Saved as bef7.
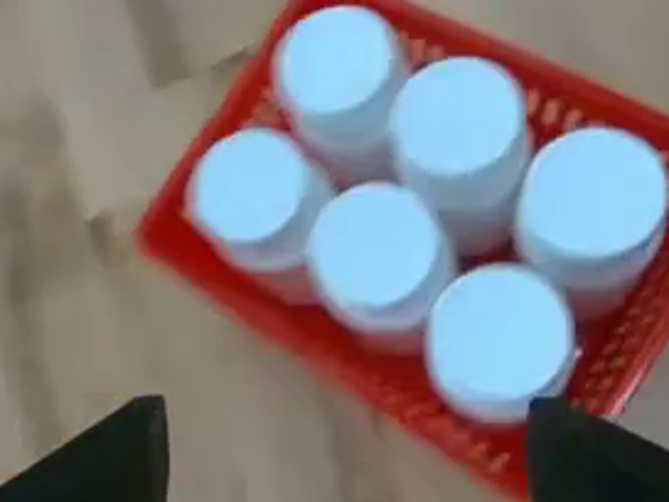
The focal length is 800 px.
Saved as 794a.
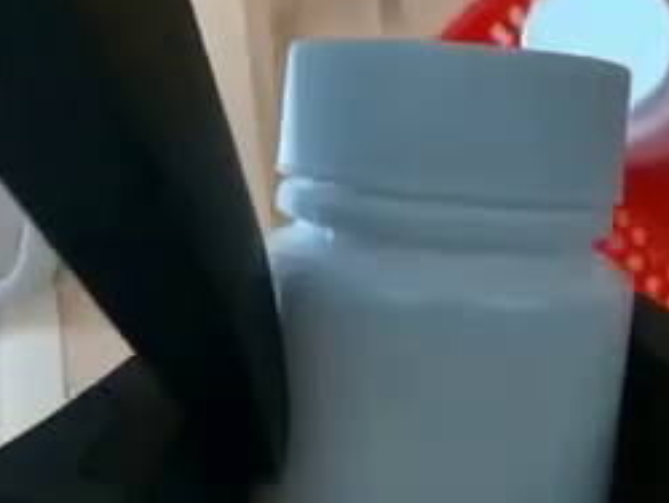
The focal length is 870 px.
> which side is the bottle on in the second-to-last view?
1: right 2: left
1: right
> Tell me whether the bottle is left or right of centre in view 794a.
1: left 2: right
2: right
